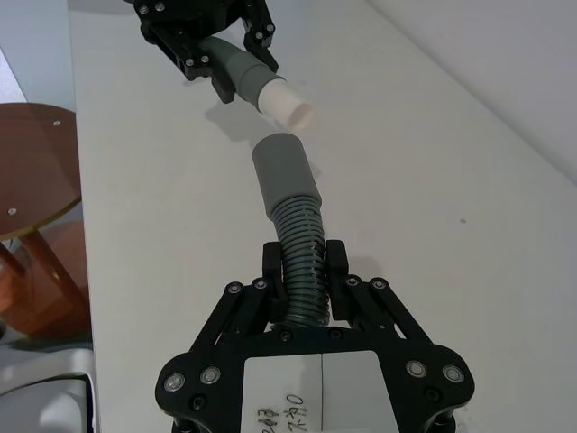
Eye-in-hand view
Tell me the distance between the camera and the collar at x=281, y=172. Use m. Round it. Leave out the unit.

0.18

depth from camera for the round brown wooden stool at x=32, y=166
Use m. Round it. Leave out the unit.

0.72

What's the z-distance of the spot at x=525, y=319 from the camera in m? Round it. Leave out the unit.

0.26

